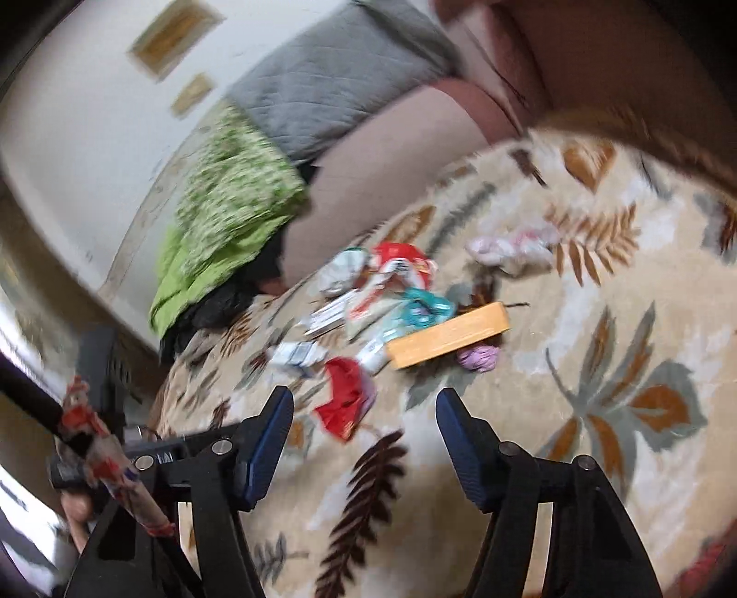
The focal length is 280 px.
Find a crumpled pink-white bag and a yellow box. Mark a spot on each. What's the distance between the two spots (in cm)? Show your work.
Crumpled pink-white bag: pixel (511, 248), depth ≈ 24.1 cm
Yellow box: pixel (449, 333), depth ≈ 21.4 cm
Offset across the image ≈ 11.0 cm
Depth offset = 24.1 − 21.4 = 2.7 cm
Straight-line distance = √(offset across the image² + depth offset²) = √(11.0² + 2.7²) = 11.3 cm
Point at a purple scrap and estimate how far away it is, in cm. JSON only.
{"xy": [479, 356], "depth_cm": 21.8}
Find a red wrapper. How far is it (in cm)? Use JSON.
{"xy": [343, 400], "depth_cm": 27.5}
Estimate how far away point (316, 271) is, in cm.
64.7
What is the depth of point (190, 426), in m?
0.513
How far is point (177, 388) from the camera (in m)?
0.729
